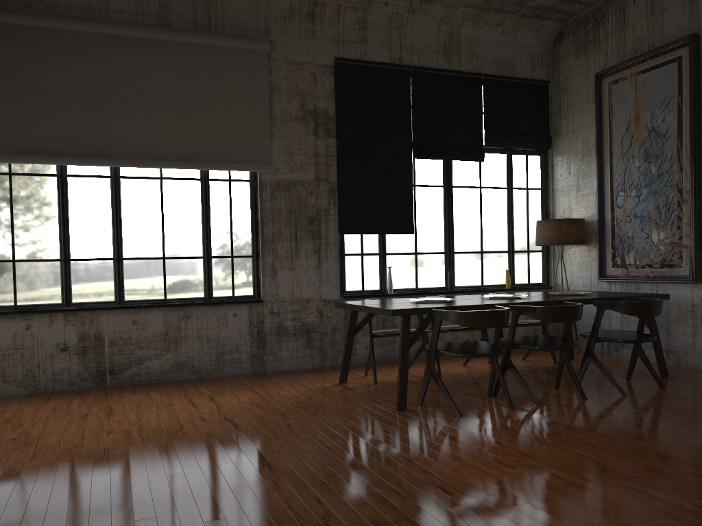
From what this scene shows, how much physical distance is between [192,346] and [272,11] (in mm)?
4659

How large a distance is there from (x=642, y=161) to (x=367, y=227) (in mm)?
3894

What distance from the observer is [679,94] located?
307 inches

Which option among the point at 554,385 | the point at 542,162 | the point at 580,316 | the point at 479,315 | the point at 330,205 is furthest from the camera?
the point at 542,162

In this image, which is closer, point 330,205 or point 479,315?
point 479,315

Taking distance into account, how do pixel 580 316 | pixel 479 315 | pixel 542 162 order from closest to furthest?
pixel 479 315, pixel 580 316, pixel 542 162

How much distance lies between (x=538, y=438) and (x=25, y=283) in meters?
6.09

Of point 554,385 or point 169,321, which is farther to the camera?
point 169,321

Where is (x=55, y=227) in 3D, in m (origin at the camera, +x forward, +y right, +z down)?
(7.44, -3.61, -0.68)

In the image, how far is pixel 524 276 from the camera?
10.1m

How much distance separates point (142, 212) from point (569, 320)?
5314 mm

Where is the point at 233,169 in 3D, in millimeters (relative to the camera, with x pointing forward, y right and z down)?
(7990, -1546, -1488)

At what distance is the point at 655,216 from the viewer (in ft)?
26.9

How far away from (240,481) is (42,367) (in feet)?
14.4

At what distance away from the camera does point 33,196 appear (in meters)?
7.35

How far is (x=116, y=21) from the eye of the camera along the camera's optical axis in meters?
7.56

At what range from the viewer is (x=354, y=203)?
8.82m

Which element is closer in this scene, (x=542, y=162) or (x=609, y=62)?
(x=609, y=62)

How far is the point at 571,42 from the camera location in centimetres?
962

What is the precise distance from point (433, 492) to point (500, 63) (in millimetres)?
7825

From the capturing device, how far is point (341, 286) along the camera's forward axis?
8.81 meters

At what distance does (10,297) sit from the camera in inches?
286

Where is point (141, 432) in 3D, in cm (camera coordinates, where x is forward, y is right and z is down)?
(540, -186, 133)
